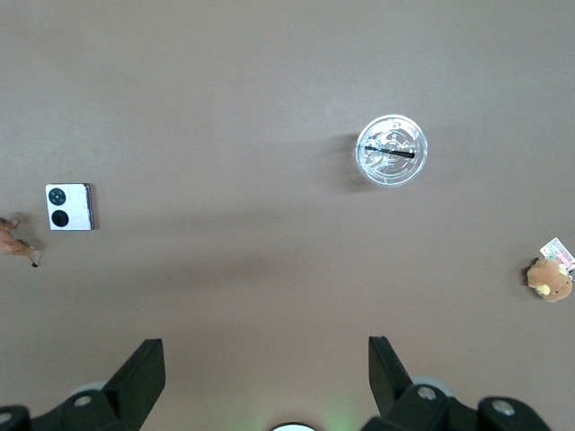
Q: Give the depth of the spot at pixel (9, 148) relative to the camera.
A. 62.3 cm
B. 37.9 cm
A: A
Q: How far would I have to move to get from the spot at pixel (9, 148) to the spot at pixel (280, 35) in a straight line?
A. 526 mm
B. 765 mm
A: A
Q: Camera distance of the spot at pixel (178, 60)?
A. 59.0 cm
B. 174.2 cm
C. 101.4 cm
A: A
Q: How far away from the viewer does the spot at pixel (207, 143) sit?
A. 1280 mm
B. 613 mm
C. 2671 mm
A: B
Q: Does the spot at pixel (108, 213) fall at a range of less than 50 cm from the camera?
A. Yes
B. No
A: B
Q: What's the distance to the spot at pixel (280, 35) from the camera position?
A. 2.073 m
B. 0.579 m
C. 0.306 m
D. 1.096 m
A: B
